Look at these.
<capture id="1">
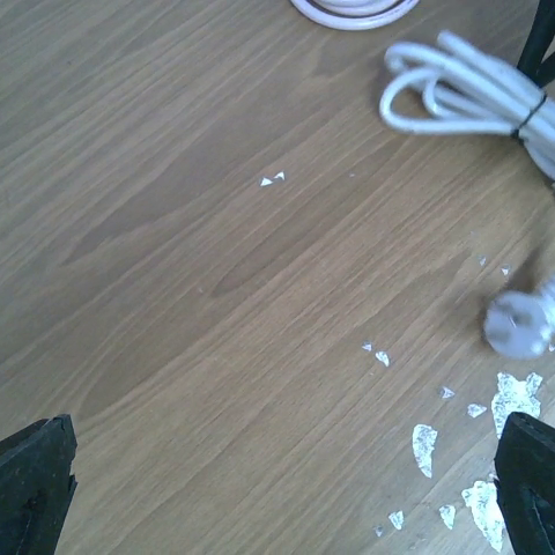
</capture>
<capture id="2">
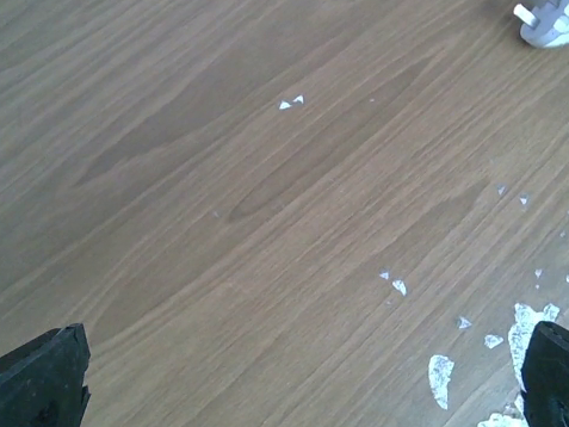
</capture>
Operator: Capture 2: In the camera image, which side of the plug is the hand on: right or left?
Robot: Left
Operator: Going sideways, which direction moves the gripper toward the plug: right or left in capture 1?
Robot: Right
